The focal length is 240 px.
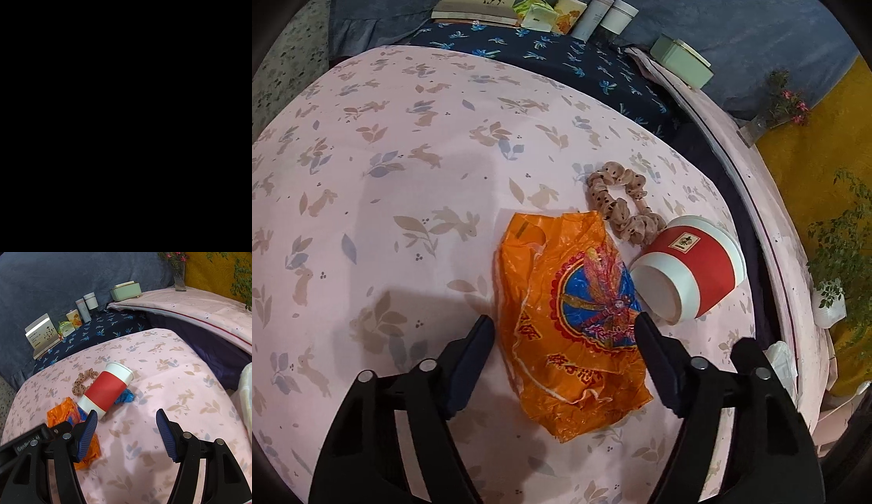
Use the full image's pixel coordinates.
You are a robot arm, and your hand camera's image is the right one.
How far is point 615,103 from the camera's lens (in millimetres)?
467

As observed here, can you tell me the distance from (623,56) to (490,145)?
0.793 m

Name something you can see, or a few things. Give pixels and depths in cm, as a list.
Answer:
- plastic bag (562, 322): 12.0 cm
- dotted beige scrunchie (620, 205): 18.0 cm
- pink rabbit-print bed (388, 214): 11.4 cm

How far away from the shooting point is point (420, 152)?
13.8 cm

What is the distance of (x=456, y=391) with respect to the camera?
0.065 metres

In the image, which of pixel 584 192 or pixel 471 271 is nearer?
pixel 471 271

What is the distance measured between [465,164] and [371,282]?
0.099m

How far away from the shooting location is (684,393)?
6.2cm

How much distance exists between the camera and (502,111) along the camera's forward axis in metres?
0.186

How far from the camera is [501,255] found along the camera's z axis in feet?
0.406

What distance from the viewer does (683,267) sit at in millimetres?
136

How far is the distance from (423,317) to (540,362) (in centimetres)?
6.4

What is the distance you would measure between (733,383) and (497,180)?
17.2cm

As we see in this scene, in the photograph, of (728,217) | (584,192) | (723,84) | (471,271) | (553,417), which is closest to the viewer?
(553,417)

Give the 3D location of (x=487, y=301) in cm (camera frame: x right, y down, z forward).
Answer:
(-4.0, 2.7, 12.3)

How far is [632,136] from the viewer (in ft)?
0.867

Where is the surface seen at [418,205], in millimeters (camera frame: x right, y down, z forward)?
(-87, -28, 124)

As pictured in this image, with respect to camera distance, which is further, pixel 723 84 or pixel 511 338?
pixel 723 84
